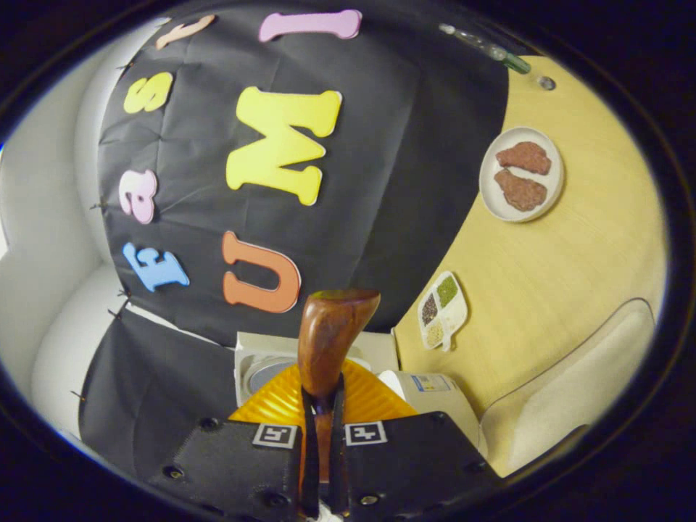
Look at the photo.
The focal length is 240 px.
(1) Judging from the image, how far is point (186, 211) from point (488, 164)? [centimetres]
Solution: 85.6 cm.
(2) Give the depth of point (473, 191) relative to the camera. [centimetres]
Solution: 51.4 cm.
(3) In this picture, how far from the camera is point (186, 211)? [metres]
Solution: 0.608 m.
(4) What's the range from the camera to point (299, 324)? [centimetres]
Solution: 75.2 cm.
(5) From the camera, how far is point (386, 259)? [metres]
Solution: 0.640 m.
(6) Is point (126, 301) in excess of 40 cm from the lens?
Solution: Yes.
